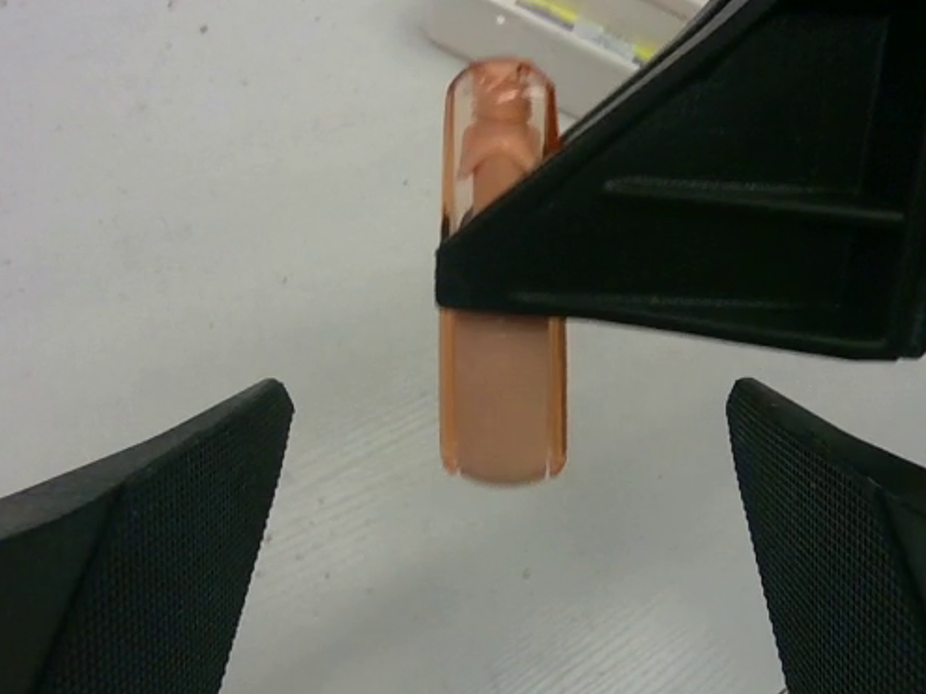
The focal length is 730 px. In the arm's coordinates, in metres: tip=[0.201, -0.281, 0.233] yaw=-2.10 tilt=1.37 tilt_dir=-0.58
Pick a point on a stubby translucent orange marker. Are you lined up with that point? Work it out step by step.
Stubby translucent orange marker: pixel (502, 363)
Spot straight below the gripper: (500, 434)
Offset right in the image ≈ -0.003 m
Offset up in the image ≈ 0.007 m
Image right, in the arm's axes = (cos(yaw), sin(yaw)) = (cos(-2.10), sin(-2.10)) = (-0.505, -0.863)
Image up, in the arm's axes = (-sin(yaw), cos(yaw)) = (0.863, -0.505)
Move = offset right × image right + offset up × image up = -0.003 × (-0.505, -0.863) + 0.007 × (0.863, -0.505) = (0.008, -0.001) m
New position = tip + move = (0.201, -0.281) + (0.008, -0.001) = (0.209, -0.282) m
Length of the move = √(0.008² + (-0.001)²) = 0.008 m
Lined up (within 0.02 m)? 0.008 < 0.02, so yes
